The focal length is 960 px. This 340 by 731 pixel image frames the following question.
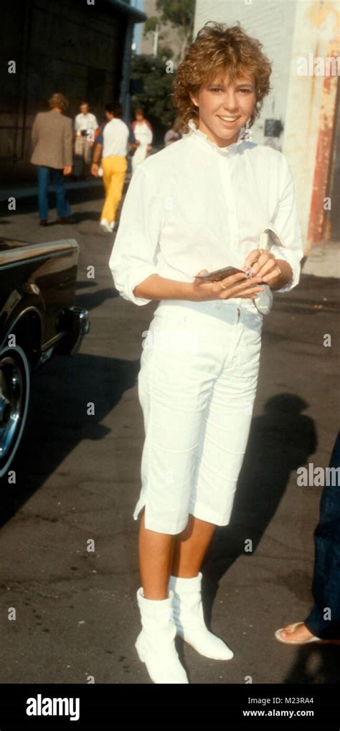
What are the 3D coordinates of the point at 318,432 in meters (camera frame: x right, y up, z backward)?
(0.94, -0.43, -6.12)

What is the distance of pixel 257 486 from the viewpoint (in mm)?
5078

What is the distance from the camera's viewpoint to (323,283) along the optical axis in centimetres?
1216

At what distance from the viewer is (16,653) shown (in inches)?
131

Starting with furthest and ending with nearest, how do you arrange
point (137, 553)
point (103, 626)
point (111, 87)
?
1. point (111, 87)
2. point (137, 553)
3. point (103, 626)

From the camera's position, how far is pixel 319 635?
3477 mm

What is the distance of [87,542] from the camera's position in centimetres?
424

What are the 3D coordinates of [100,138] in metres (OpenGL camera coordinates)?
(-1.08, 3.51, -14.95)

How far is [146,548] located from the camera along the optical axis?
10.4 feet

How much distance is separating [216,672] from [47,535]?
4.18 ft

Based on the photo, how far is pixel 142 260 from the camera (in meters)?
2.97

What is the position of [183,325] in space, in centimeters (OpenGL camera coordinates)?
(4, 12, -299)

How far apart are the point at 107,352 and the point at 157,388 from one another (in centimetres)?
473

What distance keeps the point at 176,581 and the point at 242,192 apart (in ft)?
4.52

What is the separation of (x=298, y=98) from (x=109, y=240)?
3.57 meters

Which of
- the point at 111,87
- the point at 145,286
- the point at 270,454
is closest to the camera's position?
the point at 145,286

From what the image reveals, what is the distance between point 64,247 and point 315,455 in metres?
1.91

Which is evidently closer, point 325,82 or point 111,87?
point 325,82

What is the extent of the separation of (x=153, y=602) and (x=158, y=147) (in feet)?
159

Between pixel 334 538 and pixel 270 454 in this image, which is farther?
pixel 270 454

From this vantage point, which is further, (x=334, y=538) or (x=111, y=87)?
(x=111, y=87)

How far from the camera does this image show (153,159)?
9.77 feet

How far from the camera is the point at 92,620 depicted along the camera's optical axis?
141 inches
